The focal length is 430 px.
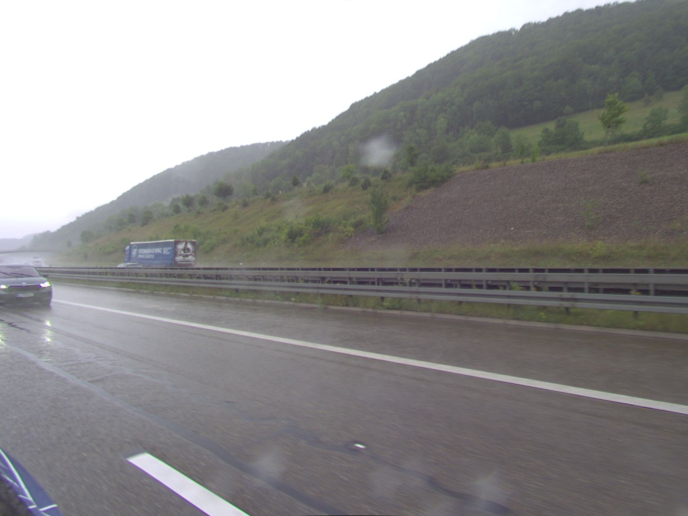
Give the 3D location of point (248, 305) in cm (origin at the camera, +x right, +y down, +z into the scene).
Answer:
(-382, 183, 1731)

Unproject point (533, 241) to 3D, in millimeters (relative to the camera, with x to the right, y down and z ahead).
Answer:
(14710, -1215, 32883)

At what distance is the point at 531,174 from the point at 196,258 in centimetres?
3899

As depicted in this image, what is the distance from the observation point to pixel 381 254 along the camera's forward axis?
42073 millimetres

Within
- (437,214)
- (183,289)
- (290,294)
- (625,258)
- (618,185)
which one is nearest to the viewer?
(290,294)

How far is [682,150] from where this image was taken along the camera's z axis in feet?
132

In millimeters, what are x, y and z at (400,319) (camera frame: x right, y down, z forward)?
(1634, 1725, 12340)

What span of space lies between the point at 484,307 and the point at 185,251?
41.7m

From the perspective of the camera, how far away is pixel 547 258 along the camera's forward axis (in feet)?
102

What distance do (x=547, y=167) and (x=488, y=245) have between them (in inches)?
766

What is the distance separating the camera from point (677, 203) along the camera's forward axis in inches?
1247

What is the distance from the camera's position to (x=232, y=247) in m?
67.3

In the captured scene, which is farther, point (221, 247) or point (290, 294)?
point (221, 247)

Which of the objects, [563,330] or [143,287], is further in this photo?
[143,287]

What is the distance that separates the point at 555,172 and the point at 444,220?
1380cm

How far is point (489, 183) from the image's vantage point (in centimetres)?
5073

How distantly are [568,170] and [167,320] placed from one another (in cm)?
4592

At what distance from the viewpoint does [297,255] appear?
5192cm

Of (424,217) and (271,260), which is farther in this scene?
(271,260)

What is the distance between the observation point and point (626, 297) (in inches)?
336

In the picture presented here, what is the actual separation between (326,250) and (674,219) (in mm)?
31900

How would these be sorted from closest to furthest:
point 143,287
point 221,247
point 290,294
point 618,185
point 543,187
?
point 290,294
point 143,287
point 618,185
point 543,187
point 221,247

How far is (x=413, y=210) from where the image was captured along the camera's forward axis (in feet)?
172
